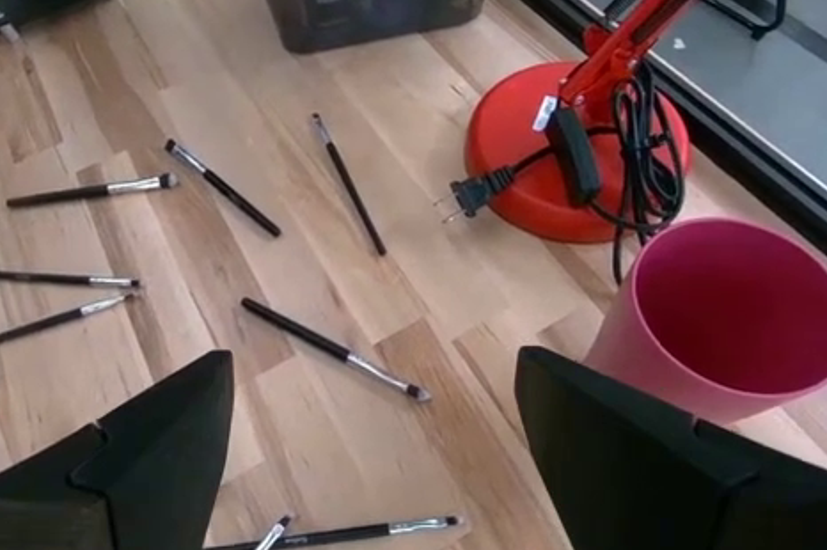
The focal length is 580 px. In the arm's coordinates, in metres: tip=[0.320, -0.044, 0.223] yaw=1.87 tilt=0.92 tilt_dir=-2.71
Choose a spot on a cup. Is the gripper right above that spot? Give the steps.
Cup: at (728, 332)
Spot straight below the gripper: (423, 531)
Error right in the image: about 0.149 m
Error up in the image: about 0.073 m
Image right, in the arm's axes = (cos(yaw), sin(yaw)) = (cos(1.87), sin(1.87)) = (-0.295, 0.956)
Image up, in the arm's axes = (-sin(yaw), cos(yaw)) = (-0.956, -0.295)
Move = error right * image right + error up * image up = 0.149 * (-0.295, 0.956) + 0.073 * (-0.956, -0.295) = (-0.114, 0.121) m
Goal = tip + move = (0.320, -0.044) + (-0.114, 0.121) = (0.206, 0.077) m
Length of the move = sqrt((-0.114)^2 + 0.121^2) = 0.166 m
Lined up (within 0.02 m)? 0.166 >= 0.02, so no
